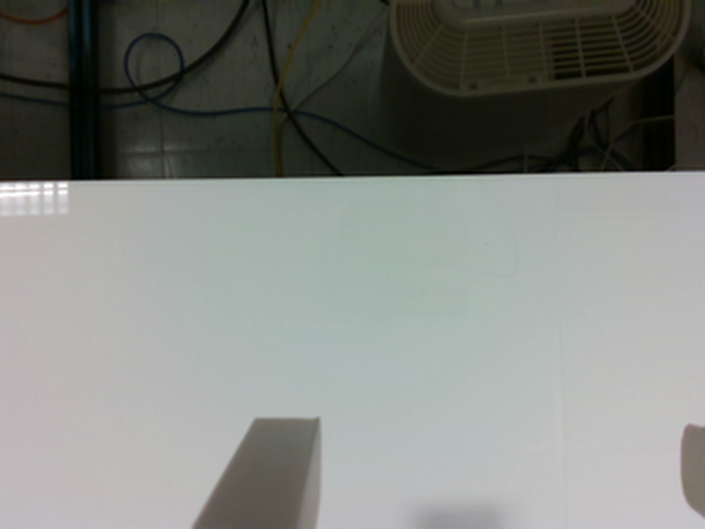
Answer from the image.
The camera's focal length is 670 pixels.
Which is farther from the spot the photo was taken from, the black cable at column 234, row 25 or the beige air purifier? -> The black cable.
